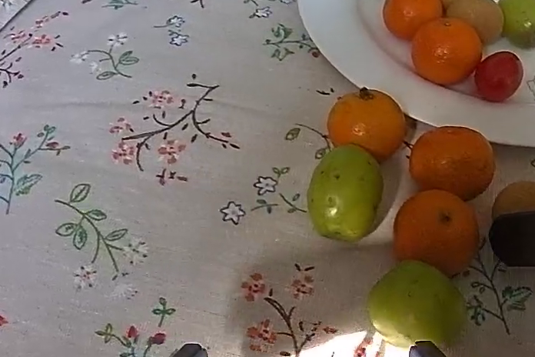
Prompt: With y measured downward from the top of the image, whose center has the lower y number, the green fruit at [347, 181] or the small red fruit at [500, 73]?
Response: the small red fruit

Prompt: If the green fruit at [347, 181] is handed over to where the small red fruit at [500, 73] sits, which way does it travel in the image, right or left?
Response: right

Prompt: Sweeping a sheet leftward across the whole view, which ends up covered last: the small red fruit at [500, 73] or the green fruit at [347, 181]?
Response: the green fruit

